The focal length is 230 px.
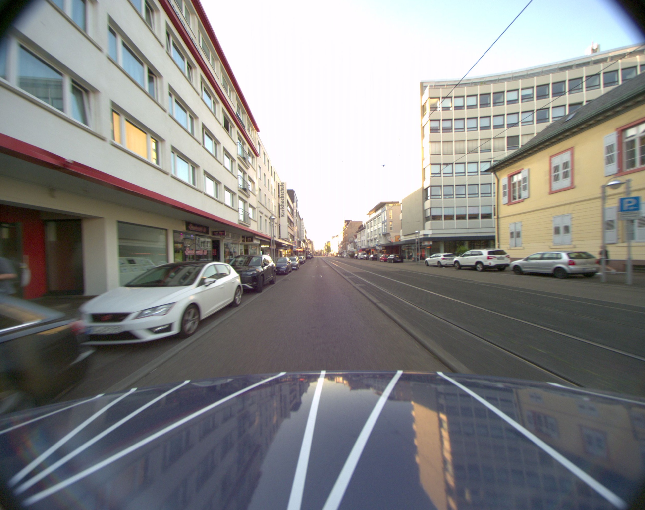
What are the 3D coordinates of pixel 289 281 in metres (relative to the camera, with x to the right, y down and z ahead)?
(-2.21, 1.57, 14.75)

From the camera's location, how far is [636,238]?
38.1ft

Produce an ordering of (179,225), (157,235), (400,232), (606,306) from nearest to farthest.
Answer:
(606,306)
(157,235)
(179,225)
(400,232)

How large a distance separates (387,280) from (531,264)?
28.2 ft

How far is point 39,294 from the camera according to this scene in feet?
23.1

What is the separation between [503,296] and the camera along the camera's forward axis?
7.78 meters

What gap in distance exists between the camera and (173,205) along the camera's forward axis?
8053mm

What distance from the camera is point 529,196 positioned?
17397 mm

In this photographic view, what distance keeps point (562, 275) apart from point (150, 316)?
1712cm

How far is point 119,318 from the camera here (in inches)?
143

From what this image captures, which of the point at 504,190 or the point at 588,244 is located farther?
the point at 504,190

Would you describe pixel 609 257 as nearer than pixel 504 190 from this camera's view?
Yes

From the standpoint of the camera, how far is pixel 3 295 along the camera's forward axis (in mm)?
4188

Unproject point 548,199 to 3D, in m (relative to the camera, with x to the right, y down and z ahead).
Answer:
(15.85, -4.13, 16.00)

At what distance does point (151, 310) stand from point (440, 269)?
2192 cm

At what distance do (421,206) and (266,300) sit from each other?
3339 cm

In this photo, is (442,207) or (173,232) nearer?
(173,232)

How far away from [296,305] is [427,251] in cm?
3258

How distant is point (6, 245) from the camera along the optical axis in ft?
20.1

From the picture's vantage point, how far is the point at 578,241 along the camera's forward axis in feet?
46.6

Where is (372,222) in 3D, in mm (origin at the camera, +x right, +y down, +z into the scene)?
(14962, -10661, 69051)

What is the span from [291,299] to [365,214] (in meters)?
71.0

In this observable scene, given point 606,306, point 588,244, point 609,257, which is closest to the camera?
point 606,306
